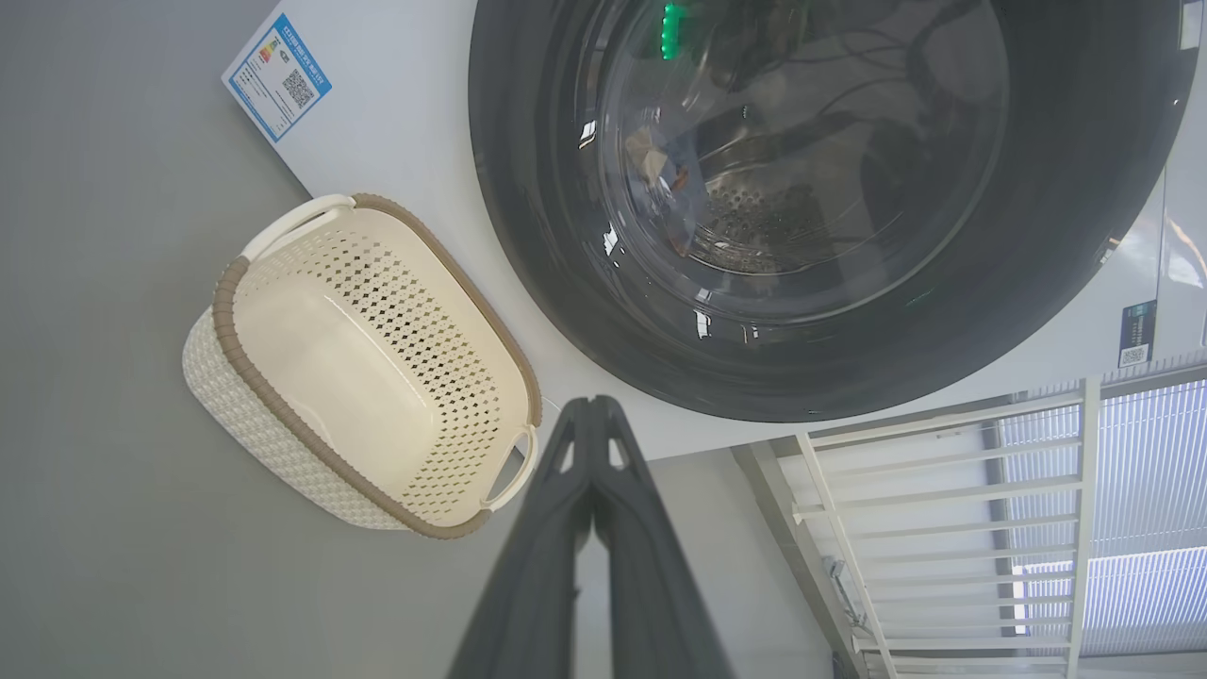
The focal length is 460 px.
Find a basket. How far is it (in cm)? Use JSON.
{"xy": [358, 371], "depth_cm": 50.0}
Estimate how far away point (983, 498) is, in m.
1.43
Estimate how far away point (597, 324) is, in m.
0.43
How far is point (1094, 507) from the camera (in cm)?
122.4
